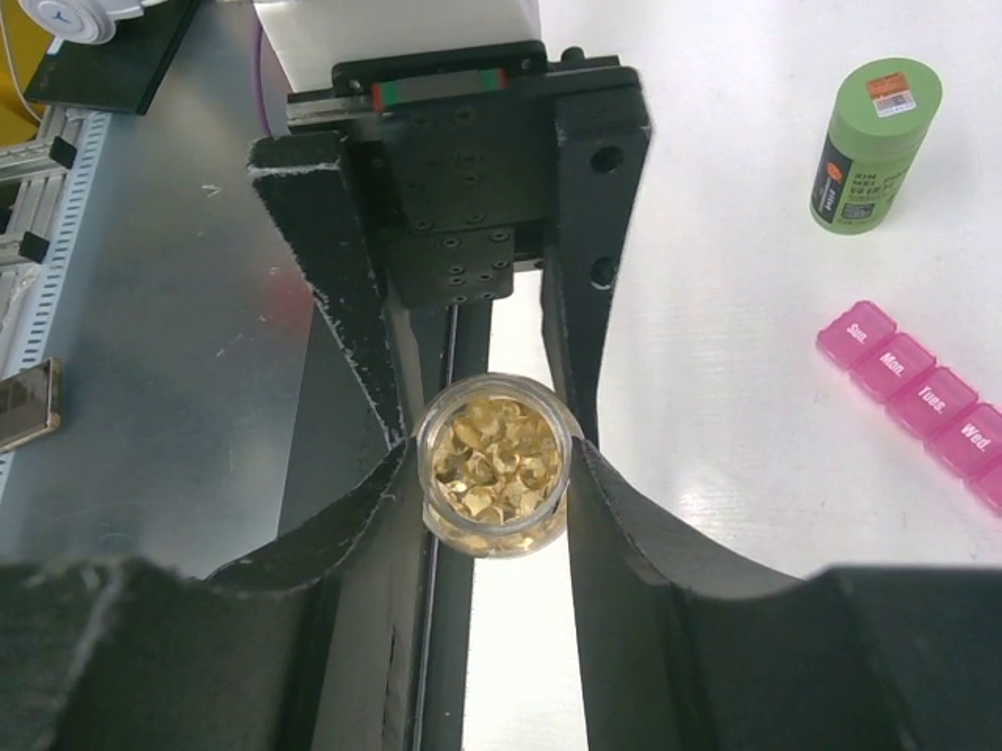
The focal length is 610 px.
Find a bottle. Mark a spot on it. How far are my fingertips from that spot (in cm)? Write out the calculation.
Where the fingertips would meet: at (497, 455), depth ≈ 14.9 cm
Bottle: at (888, 100), depth ≈ 32.1 cm
Ahead = object depth - fingertip depth = 32.1 - 14.9 = 17.2 cm
Right of the fingertips ≈ 20.6 cm
Down from the fingertips ≈ -16.8 cm
Distance = √(ahead² + right² + down²) = √(17.2² + 20.6² + (-16.8)²) = 31.7 cm
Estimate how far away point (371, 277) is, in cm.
15.8
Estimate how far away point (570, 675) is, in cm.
38.9
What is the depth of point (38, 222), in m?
0.699
